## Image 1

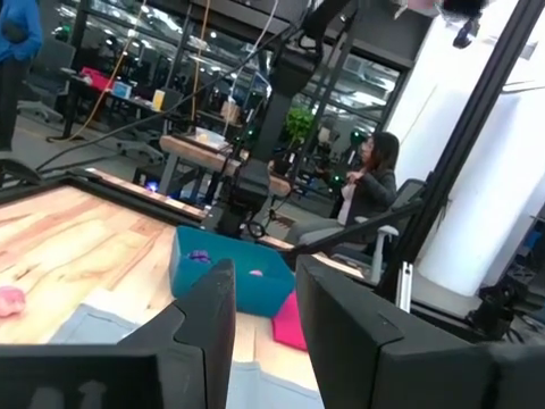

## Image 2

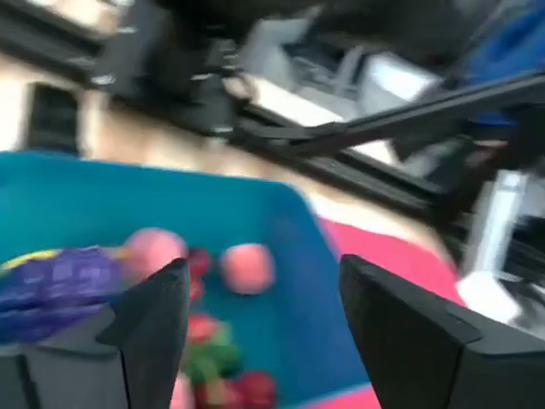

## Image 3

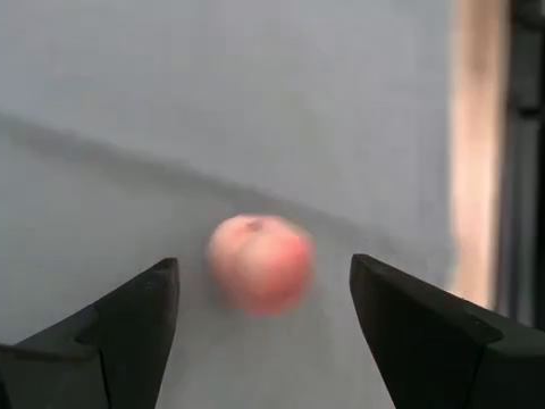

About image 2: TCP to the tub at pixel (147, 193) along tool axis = 9.1 centimeters
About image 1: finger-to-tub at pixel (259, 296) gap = 44.8 centimeters
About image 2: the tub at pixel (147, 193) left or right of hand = left
